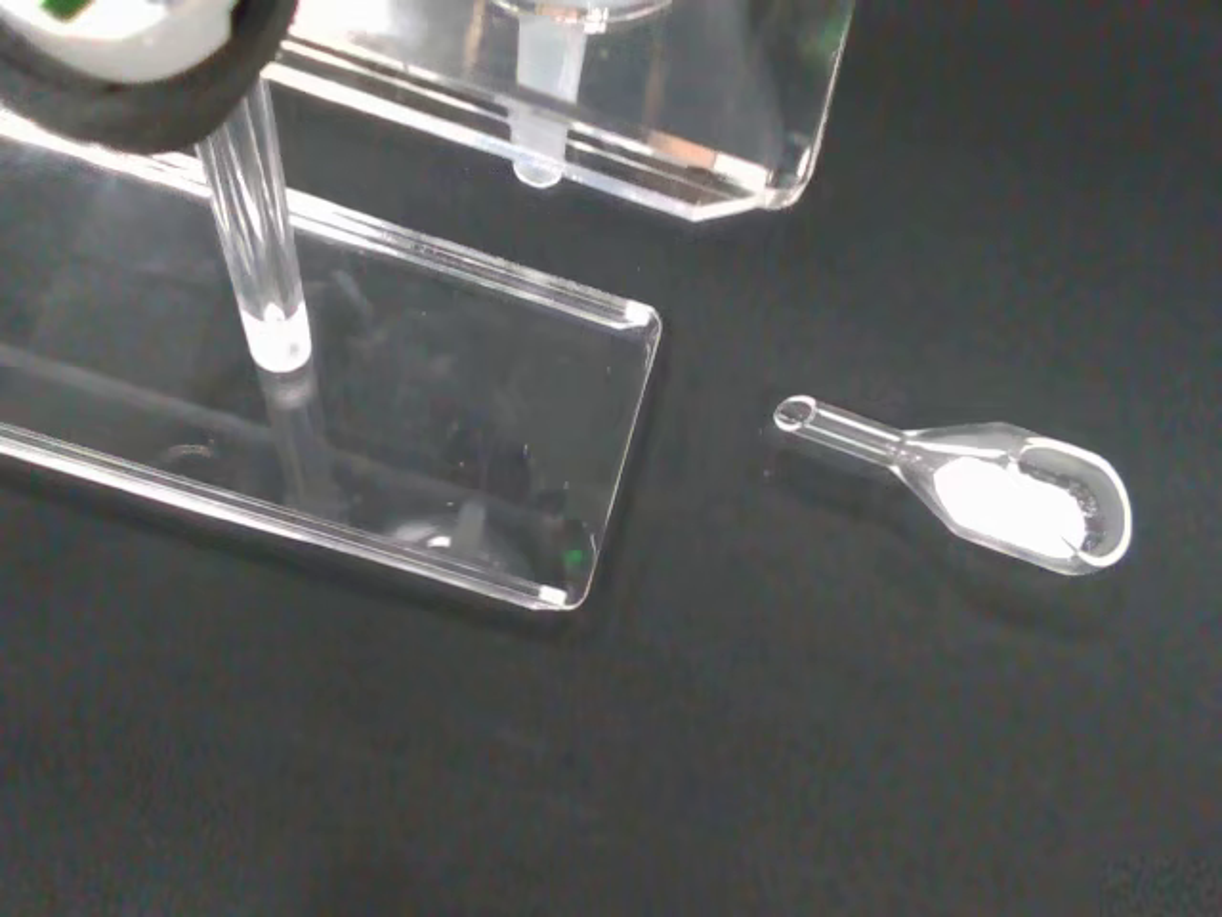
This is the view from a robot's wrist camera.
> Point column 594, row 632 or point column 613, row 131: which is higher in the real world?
point column 613, row 131
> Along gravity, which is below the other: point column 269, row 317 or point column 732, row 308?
point column 732, row 308
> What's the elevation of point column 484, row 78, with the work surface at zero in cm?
approx. 18 centimeters
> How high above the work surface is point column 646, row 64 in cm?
approx. 18 centimeters
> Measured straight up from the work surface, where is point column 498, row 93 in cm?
approx. 18 centimeters
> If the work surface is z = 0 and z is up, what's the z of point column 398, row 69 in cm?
approx. 18 centimeters
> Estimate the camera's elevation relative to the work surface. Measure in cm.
approx. 31 centimeters
